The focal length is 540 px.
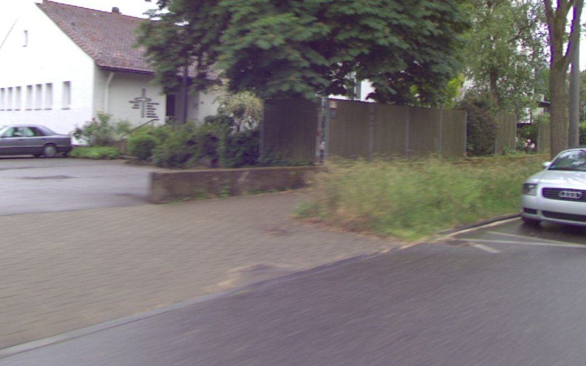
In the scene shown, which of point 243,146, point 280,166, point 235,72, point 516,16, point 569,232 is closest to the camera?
point 569,232

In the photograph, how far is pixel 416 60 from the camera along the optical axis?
1731cm

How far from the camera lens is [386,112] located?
1586 cm

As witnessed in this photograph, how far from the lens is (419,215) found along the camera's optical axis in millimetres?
8899

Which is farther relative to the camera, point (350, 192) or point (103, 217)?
point (350, 192)

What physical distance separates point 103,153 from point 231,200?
12933 millimetres

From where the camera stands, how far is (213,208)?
9.30 m

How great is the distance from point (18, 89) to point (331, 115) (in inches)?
897

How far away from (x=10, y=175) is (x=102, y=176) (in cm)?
259

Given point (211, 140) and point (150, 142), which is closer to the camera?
point (211, 140)

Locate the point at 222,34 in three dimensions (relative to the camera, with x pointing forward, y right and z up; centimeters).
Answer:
(1242, -163, 334)

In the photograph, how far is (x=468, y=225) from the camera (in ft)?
30.1

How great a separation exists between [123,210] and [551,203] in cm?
667

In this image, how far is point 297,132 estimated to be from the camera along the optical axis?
1442cm

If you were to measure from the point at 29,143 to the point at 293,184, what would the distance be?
44.8 feet

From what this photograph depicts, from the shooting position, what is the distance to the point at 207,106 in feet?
93.1

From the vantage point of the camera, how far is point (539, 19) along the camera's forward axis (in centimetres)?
2608

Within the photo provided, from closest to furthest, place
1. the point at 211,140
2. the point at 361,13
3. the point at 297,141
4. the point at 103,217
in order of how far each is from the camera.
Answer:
the point at 103,217 → the point at 361,13 → the point at 297,141 → the point at 211,140

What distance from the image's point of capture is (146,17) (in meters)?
14.4

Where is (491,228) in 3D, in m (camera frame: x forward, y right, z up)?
(9.09, 2.99, -0.65)

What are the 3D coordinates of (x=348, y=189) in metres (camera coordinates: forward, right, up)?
(9.00, 0.85, -0.08)

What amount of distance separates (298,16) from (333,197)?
15.2 feet

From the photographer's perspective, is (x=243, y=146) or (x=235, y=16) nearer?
(x=235, y=16)
